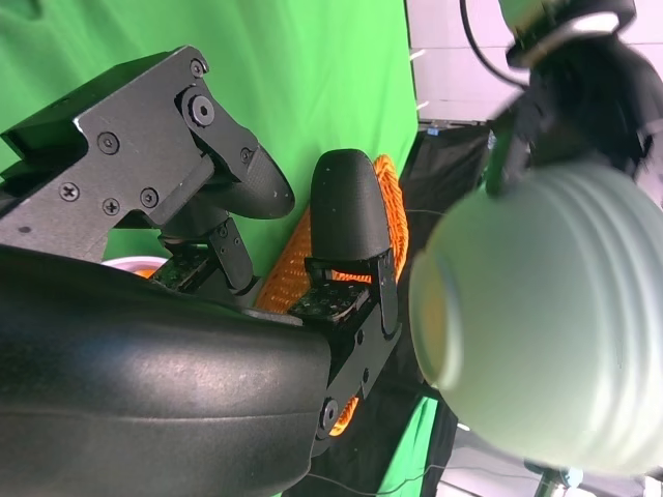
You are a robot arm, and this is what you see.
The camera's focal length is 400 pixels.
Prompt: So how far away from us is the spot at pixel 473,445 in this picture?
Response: The camera is 146.1 centimeters from the spot at pixel 473,445.

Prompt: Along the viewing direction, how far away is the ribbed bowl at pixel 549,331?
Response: That's 18.9 centimeters.

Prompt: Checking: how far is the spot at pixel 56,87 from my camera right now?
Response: 21.1 centimeters, roughly.

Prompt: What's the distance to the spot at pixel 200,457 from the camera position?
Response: The camera is 7.4 centimeters from the spot at pixel 200,457.

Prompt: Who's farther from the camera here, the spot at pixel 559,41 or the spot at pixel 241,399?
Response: It's the spot at pixel 559,41.

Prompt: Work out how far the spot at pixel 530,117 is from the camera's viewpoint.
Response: 23.6 centimeters or so.

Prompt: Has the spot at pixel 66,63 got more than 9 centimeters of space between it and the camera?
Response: yes

